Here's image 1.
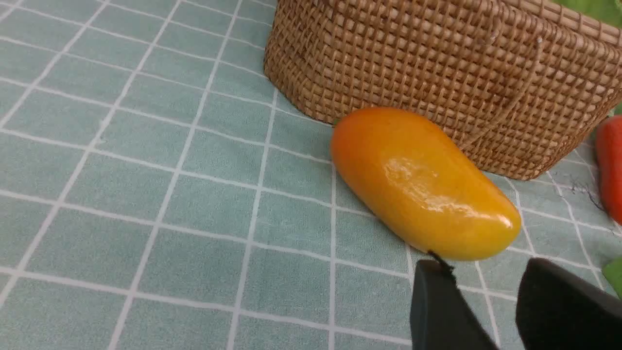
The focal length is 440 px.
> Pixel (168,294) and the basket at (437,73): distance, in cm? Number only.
20.3
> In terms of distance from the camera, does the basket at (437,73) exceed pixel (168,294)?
yep
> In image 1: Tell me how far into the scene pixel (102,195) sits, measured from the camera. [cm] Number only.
24.1
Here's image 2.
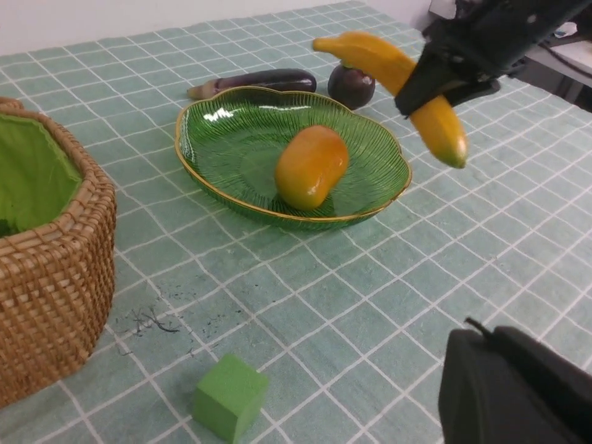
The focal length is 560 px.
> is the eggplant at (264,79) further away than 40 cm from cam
yep
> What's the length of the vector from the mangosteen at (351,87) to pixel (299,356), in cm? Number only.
42.0
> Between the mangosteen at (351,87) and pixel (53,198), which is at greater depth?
mangosteen at (351,87)
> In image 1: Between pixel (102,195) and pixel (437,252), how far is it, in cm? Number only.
19.3
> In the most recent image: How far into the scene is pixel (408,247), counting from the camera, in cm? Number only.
56.8
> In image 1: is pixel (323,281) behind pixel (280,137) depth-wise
nope
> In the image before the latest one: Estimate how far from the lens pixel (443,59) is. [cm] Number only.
26.9
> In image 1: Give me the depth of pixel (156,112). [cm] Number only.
30.1
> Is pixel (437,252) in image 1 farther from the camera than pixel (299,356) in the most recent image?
nope
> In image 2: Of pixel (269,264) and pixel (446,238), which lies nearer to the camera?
pixel (269,264)
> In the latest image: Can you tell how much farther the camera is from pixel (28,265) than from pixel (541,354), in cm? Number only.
19.0
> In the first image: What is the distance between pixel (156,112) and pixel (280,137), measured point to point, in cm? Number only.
8.7
